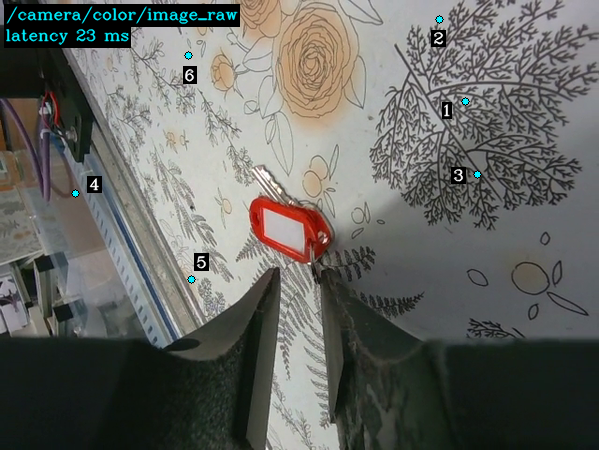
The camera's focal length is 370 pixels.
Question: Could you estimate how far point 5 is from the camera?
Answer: I'd estimate 25.2 cm.

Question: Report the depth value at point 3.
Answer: 10.0 cm or so.

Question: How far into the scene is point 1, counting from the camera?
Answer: About 9.8 cm.

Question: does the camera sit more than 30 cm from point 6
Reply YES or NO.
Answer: NO

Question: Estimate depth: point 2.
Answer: The camera is 9.7 cm from point 2.

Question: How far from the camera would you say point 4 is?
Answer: 42.8 cm, roughly.

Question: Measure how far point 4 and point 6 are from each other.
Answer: Best guess: 32.3 cm.

